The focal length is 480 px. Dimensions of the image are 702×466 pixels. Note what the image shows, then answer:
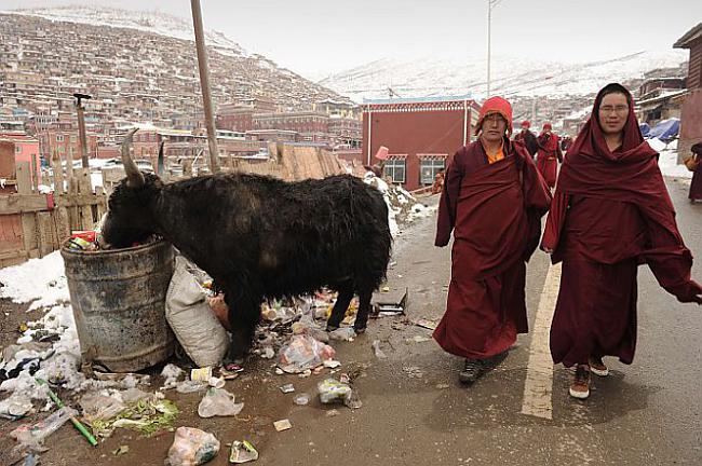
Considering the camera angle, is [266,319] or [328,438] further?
[266,319]

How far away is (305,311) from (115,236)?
5.86 feet

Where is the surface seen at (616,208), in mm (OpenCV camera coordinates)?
(1513, -139, 2729)

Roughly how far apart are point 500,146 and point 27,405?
3312 mm

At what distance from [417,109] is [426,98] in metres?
0.68

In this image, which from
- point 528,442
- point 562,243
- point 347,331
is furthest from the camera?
point 347,331

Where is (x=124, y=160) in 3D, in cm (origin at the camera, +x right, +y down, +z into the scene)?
(-147, -47, 310)

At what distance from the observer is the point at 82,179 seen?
6.04 m

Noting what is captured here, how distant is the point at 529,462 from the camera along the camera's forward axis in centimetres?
228

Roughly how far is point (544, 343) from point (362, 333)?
1427 millimetres

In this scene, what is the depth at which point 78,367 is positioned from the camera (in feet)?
10.7

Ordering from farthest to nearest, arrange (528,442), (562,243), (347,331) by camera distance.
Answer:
1. (347,331)
2. (562,243)
3. (528,442)

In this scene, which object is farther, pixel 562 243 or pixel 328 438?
pixel 562 243

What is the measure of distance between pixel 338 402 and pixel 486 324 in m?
1.07

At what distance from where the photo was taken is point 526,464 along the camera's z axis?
2268 millimetres

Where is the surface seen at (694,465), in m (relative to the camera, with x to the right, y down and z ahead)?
(1.61, 1.09, 2.24)

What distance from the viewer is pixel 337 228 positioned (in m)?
3.65

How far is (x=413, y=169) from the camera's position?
957 inches

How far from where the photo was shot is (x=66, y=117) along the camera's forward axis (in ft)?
246

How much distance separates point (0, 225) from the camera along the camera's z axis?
17.1 feet

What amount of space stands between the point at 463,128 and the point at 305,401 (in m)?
22.2

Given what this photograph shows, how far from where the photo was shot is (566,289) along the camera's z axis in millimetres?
2936

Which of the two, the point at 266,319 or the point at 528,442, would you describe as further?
the point at 266,319
